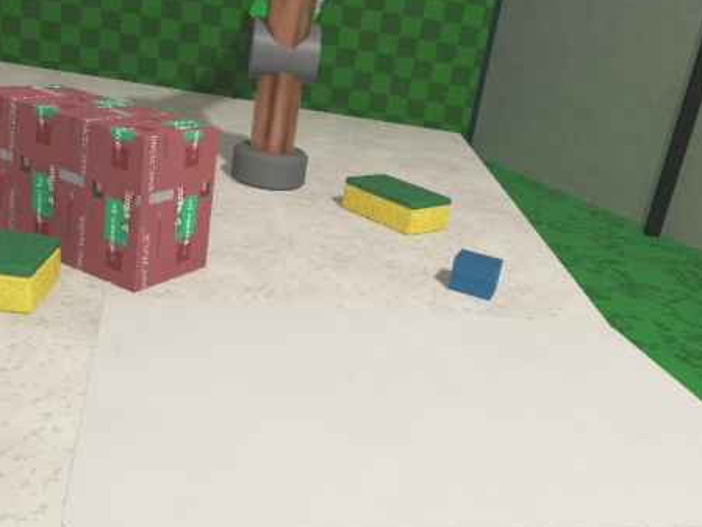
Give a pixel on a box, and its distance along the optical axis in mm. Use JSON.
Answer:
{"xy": [97, 180], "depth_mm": 464}

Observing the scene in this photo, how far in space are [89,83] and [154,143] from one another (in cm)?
80.0

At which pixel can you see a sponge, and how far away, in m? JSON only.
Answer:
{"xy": [396, 204], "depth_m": 0.682}

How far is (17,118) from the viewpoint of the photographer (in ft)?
1.591

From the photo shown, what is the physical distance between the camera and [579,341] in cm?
51.2

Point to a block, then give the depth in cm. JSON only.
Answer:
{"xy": [474, 274], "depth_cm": 55.8}

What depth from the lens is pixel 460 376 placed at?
43.6cm

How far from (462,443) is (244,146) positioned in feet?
1.531

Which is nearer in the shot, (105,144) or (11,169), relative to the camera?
(105,144)

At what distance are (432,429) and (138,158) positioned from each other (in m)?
0.230

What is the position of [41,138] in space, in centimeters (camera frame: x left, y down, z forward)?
(19.8, -8.0, 47.9)

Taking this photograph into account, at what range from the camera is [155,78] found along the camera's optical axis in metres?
1.237

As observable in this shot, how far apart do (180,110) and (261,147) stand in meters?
0.377

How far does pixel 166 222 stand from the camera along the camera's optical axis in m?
0.478

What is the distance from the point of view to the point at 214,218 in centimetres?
63.9

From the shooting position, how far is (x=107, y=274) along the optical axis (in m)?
0.479

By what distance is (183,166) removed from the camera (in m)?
0.477

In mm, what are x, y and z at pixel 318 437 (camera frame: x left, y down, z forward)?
(15, 81, 354)
